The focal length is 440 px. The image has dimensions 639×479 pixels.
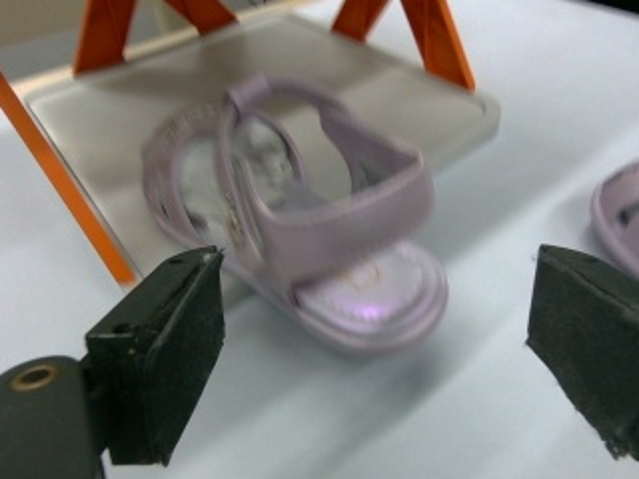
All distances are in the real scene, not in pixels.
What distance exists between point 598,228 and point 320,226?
0.438 feet

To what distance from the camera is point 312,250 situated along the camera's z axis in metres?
0.14

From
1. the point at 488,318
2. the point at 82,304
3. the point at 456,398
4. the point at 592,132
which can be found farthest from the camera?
the point at 592,132

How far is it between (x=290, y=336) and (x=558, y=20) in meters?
0.38

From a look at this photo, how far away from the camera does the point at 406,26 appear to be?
1.265 ft

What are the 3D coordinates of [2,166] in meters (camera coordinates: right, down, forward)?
(-0.199, -0.046, 0.283)

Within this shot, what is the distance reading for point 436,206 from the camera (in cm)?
22.7

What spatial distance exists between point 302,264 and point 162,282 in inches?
2.59

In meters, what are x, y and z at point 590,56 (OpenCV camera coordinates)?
(0.214, -0.144, 0.328)

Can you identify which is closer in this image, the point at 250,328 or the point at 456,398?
the point at 456,398

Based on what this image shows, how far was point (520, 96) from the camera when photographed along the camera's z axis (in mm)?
294

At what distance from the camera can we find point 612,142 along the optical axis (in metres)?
0.25

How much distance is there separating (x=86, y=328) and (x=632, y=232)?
23.4cm

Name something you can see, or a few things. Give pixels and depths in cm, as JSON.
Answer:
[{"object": "sandal", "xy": [302, 222], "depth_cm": 13.6}]

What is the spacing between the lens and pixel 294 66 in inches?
13.09

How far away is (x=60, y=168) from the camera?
0.18 metres

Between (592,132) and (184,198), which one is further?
(592,132)

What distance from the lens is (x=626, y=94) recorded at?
288 mm
